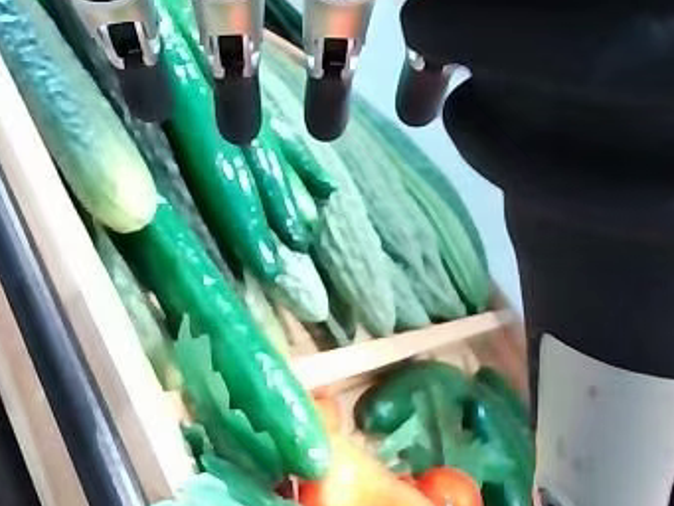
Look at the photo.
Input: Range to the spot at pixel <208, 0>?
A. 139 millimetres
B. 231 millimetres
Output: A
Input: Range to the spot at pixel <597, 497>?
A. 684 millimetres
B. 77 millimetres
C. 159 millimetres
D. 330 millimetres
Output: B
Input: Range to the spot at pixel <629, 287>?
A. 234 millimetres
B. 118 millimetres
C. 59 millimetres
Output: C
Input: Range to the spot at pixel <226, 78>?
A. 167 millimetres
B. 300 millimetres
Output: A
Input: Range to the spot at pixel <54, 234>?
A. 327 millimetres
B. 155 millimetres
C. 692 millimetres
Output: B
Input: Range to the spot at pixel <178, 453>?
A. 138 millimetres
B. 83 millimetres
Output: A
